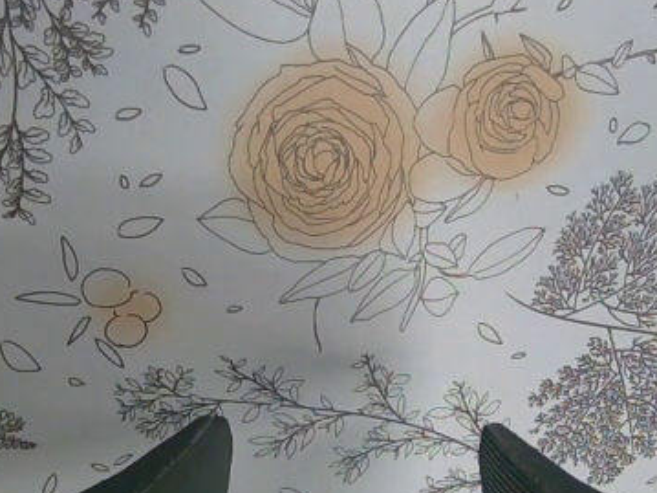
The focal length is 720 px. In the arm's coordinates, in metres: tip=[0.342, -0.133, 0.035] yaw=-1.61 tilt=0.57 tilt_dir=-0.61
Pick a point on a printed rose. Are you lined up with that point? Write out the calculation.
Printed rose: pixel (326, 142)
Where the gripper would land: (319, 391)
Error right in the image ≈ 0.002 m
Error up in the image ≈ 0.056 m
Image right, in the arm's axes = (cos(yaw), sin(yaw)) = (cos(-1.61), sin(-1.61)) = (-0.039, -0.999)
Image up, in the arm's axes = (-sin(yaw), cos(yaw)) = (0.999, -0.039)
Move = error right · image right + error up · image up = 0.002 · (-0.039, -0.999) + 0.056 · (0.999, -0.039) = (0.056, -0.004) m
Target = tip + move = (0.342, -0.133) + (0.056, -0.004) = (0.398, -0.137) m
Distance to move = √(0.056² + (-0.004)²) = 0.056 m
Lined up (within 0.02 m)? 0.056 ≥ 0.02, so no
